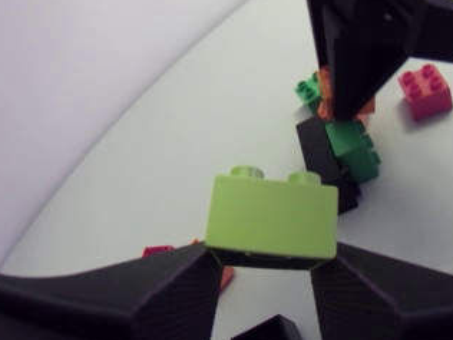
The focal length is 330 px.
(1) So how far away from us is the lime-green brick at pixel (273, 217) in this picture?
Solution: Approx. 0.081 m
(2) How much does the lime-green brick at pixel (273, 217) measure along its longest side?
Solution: Approx. 0.033 m
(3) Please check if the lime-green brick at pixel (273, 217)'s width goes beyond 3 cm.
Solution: No
